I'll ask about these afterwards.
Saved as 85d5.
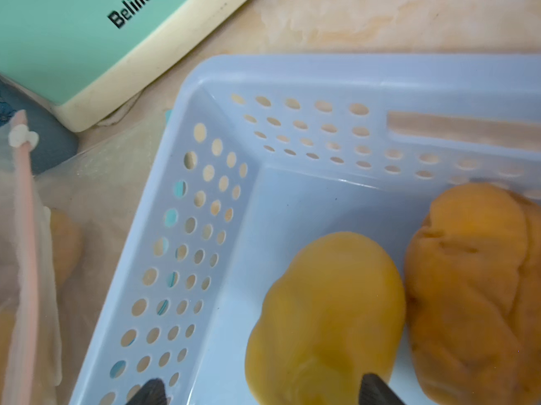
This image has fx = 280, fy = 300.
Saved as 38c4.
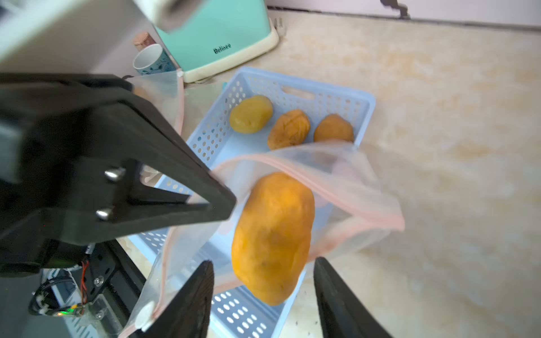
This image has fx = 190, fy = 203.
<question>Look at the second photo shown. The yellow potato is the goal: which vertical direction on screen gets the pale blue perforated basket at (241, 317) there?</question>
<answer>up</answer>
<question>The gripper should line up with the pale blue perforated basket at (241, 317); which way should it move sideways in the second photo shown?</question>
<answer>left</answer>
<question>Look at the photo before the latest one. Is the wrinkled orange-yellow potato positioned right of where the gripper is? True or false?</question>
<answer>true</answer>
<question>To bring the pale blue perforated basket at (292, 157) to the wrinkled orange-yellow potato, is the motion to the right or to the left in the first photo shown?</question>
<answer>right</answer>
